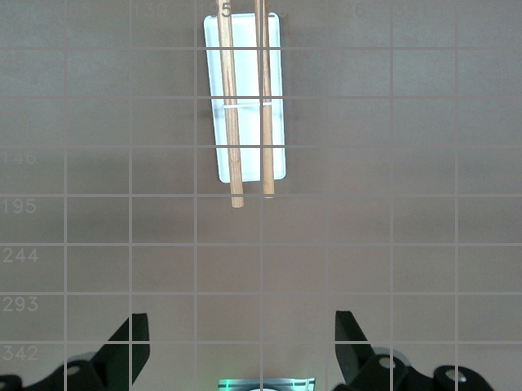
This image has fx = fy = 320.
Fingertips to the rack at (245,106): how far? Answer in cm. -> 25.2 centimetres from the fingertips.
